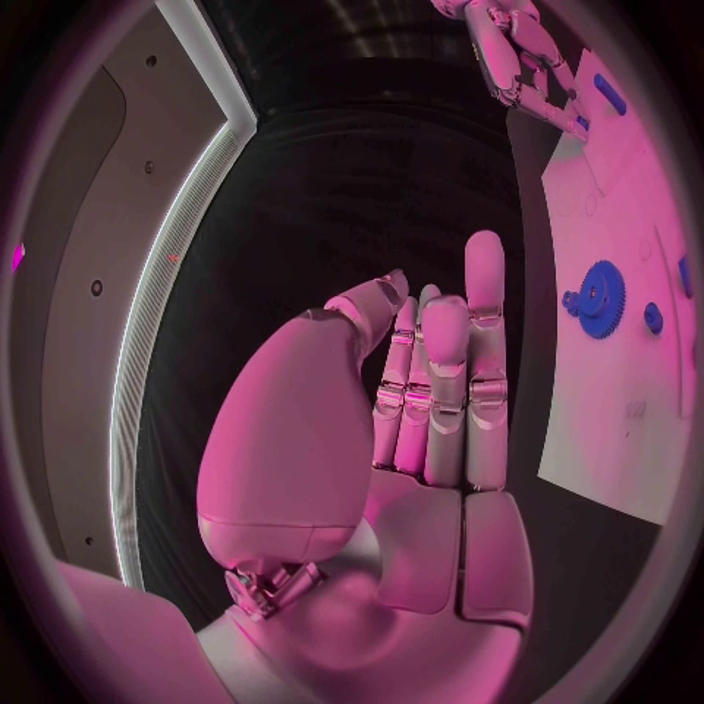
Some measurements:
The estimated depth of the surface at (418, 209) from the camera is 61.9 cm.
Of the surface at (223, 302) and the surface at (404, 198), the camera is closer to the surface at (404, 198).
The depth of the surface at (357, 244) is 65.1 cm.
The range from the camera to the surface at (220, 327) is 73.1 cm.
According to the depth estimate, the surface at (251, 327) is 69.8 cm from the camera.
